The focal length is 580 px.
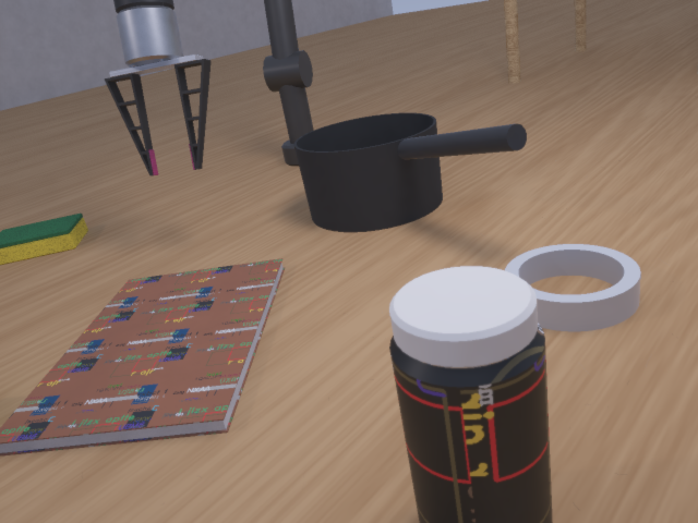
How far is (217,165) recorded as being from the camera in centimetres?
108.8

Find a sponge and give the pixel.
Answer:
[41,239]

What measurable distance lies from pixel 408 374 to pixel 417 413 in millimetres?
18

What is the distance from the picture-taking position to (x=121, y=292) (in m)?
0.59

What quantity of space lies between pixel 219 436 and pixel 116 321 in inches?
8.22

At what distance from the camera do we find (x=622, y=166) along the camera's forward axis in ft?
2.32

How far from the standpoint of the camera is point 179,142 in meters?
1.37

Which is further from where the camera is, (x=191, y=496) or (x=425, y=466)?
(x=191, y=496)

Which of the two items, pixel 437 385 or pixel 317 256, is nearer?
pixel 437 385

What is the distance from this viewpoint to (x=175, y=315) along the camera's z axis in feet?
1.72

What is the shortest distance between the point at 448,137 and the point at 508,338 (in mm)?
367

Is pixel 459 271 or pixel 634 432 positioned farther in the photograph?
pixel 634 432

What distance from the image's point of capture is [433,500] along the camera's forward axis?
246 millimetres

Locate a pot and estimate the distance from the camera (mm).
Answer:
(387,169), 627 mm

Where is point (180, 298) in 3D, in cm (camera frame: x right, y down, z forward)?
(-16.1, 3.5, 55.6)

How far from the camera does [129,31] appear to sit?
600mm

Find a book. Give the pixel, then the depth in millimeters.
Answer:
(153, 363), 455 millimeters

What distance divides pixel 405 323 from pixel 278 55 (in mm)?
792

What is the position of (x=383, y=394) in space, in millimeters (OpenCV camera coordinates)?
(23, 89, 389)

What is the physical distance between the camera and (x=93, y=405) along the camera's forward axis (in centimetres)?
41.7
